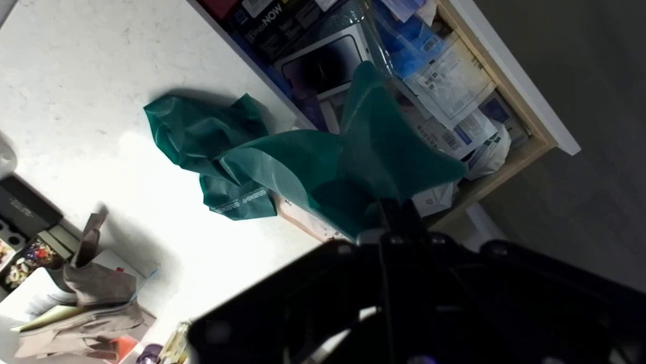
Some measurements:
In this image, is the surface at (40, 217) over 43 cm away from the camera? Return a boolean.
True
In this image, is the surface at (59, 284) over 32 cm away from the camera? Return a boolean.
True
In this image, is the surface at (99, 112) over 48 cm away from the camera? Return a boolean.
True
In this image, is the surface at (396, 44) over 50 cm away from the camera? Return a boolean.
True
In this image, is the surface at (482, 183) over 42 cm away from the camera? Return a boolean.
True
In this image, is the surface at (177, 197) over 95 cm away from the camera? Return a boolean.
False
